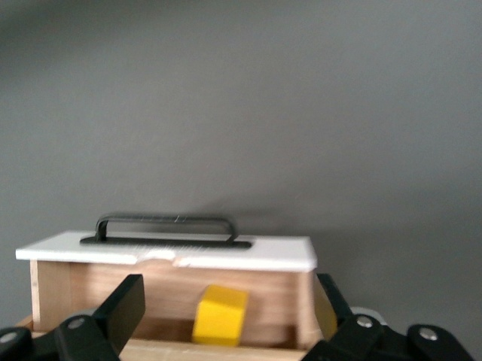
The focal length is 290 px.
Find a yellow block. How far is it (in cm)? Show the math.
Location: (221, 307)
Edge pixels: (197, 312), (243, 321)
Apparent span = √((243 - 197)² + (321 - 312)²) = 47 px
Real span ≈ 5.3 cm
Distance = focal length · real span / apparent span = 290 · 5.3 / 47 = 32.7 cm
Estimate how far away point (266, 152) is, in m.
0.461
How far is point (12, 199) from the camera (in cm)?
50.9
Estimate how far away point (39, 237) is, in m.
0.511
